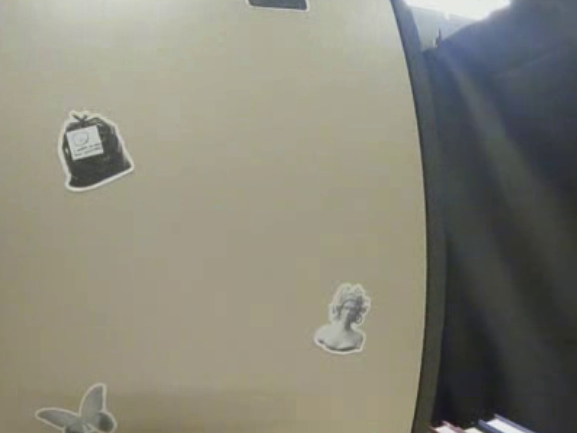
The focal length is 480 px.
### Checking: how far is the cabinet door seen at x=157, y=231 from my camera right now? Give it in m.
about 0.260 m

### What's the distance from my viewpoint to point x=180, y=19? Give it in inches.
about 10.5 in

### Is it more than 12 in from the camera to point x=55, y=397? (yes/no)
no

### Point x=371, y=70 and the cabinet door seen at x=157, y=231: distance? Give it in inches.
about 7.3 in

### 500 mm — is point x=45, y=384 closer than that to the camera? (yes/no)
yes

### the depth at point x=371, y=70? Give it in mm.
about 306 mm

